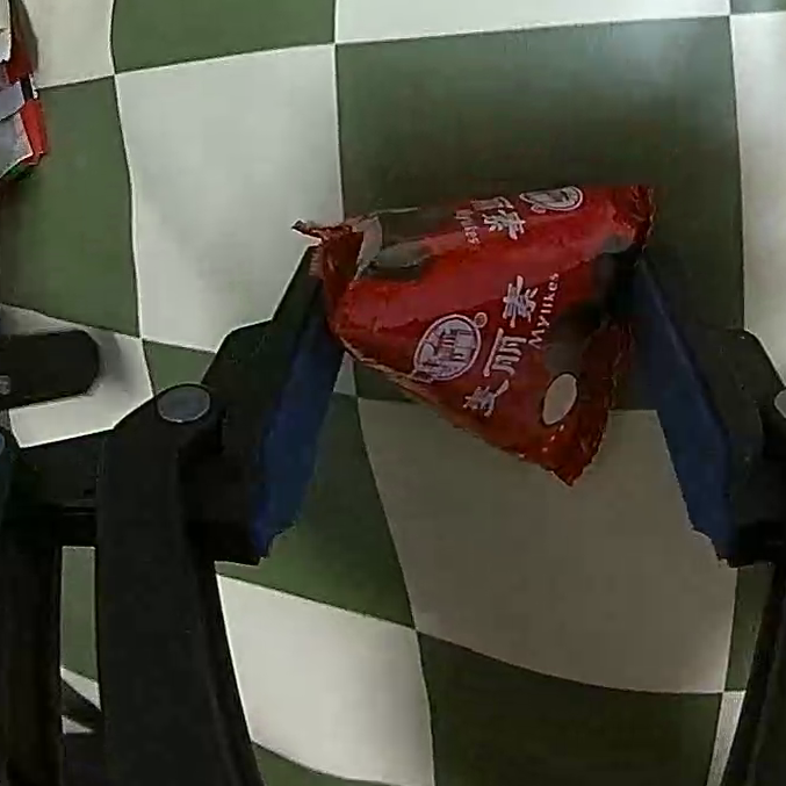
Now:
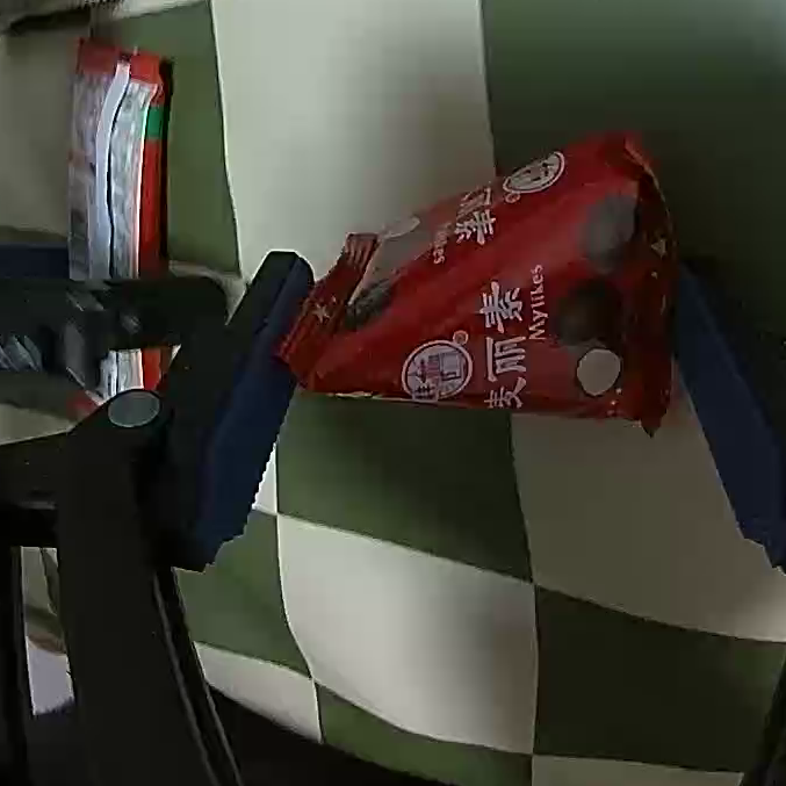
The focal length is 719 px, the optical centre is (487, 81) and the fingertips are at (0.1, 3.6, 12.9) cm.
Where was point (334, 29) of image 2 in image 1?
[214, 111]
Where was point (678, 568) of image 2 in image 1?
[584, 618]
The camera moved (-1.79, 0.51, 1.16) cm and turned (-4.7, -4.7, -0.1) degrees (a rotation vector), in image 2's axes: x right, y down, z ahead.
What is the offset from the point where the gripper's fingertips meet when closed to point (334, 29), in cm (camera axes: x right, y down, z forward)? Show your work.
Same point in image 1: (214, 111)
Lens distortion: too large to triangulate
Depth: about 15.6 cm
Right of the camera = (x - centre x) * depth / focal length = (334 - 487) * 15.6 / 719 = -3.3 cm
Down from the camera = (y - centre y) * depth / focal length = (29 - 81) * 15.6 / 719 = -1.1 cm
Offset = (right, down, depth) - fingertips = (-3.3, -1.1, 15.6) - (0.1, 3.6, 12.9) = (-3.4, -4.7, 2.7) cm
Between the fingers? no
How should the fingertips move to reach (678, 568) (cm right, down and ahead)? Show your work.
Same point in image 1: (584, 618)
Lens distortion: too large to triangulate
Depth: about 12.7 cm
Right of the camera: about 4.2 cm
Down from the camera: about 10.7 cm
Offset = (right, down, depth) - fingertips = (4.2, 10.7, 12.7) - (0.1, 3.6, 12.9) = (4.1, 7.1, -0.2) cm
Between the fingers? no
